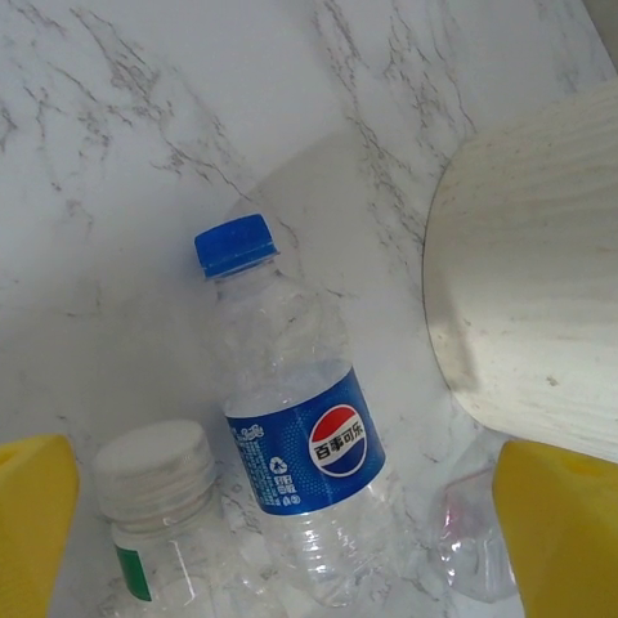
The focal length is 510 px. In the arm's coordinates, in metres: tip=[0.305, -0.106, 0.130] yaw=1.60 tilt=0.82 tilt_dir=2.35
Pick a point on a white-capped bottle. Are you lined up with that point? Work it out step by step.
White-capped bottle: pixel (159, 479)
Where the gripper would land, going straight down: (90, 385)
Error right in the image ≈ 0.008 m
Error up in the image ≈ -0.025 m
Image right, in the arm's axes = (cos(yaw), sin(yaw)) = (cos(1.60), sin(1.60)) = (-0.029, 1.000)
Image up, in the arm's axes = (-sin(yaw), cos(yaw)) = (-1.000, -0.029)
Move = error right · image right + error up · image up = 0.008 · (-0.029, 1.000) + (-0.025) · (-1.000, -0.029) = (0.025, 0.009) m
Target = tip + move = (0.305, -0.106) + (0.025, 0.009) = (0.330, -0.097) m
Distance to move = √(0.025² + 0.009²) = 0.027 m
Lined up (within 0.02 m)? 0.027 ≥ 0.02, so no
